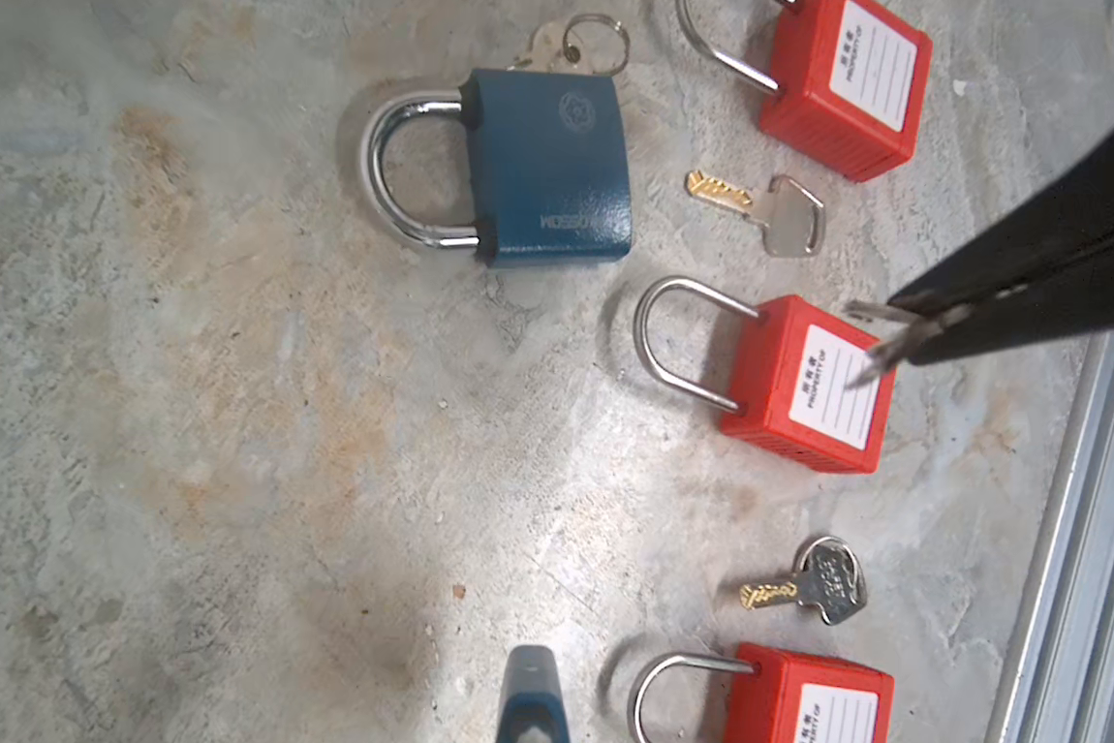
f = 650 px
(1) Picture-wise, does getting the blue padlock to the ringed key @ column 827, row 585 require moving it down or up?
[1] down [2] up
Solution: [1] down
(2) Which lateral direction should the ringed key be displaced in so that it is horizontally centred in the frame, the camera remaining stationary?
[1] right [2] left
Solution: [2] left
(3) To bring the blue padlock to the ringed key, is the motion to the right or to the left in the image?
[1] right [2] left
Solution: [1] right
